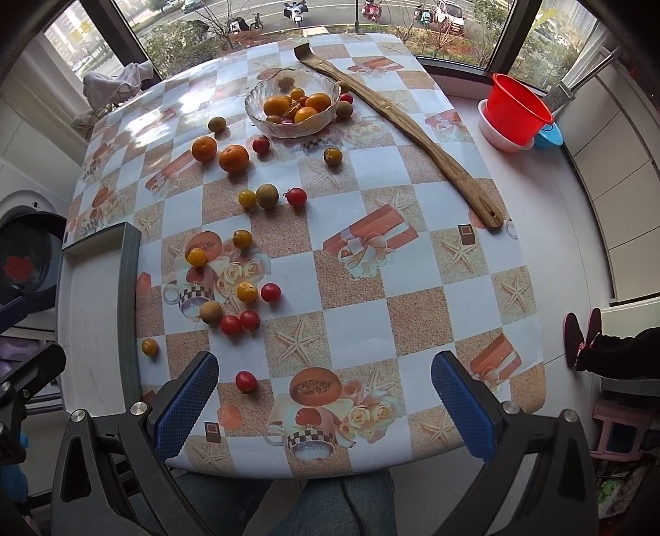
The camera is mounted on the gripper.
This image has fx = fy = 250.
Find the depth of the long wooden stick near x=413, y=123. (in cm) Answer in JSON.
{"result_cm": 28.7}
Is the spot at pixel x=240, y=196 less than 50 centimetres out from the lens? Answer in JSON.
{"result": true}
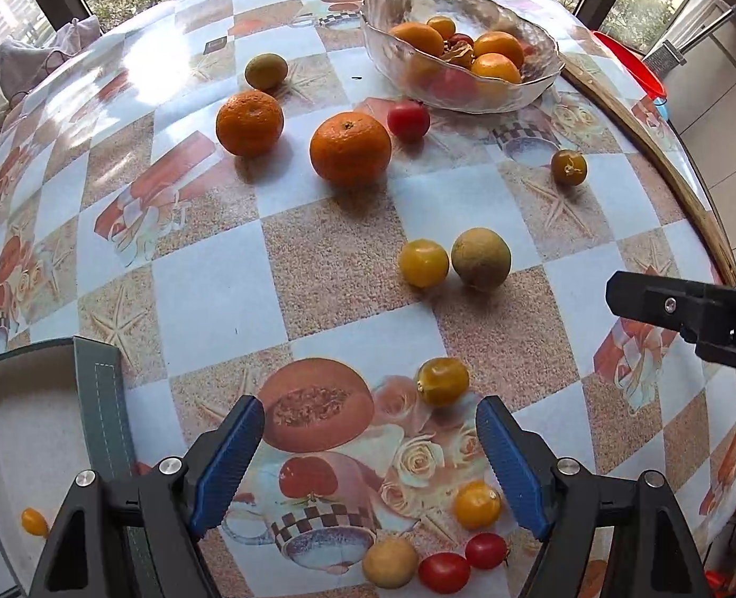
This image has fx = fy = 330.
Find the depth of the spot at pixel x=218, y=274. (in cm) Answer in JSON.
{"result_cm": 14.8}
Is the yellow tomato near x=442, y=381 less than 20 centimetres out from the lens? Answer in JSON.
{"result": true}
